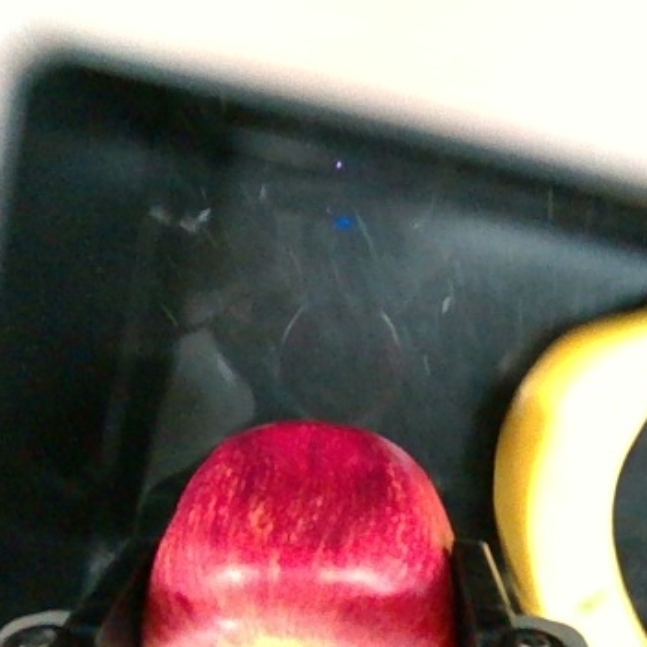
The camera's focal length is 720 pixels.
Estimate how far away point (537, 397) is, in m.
0.24
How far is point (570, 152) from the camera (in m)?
0.24
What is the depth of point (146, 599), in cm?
13.8
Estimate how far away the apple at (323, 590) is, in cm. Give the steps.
Physical span ≈ 5.8 cm
Edge pixels: (148, 590), (452, 590)
Apparent span = 452 − 148 = 304 px
Distance from the camera = focal length × physical span ÷ apparent span = 720 × 5.8 ÷ 304 = 13.7 cm
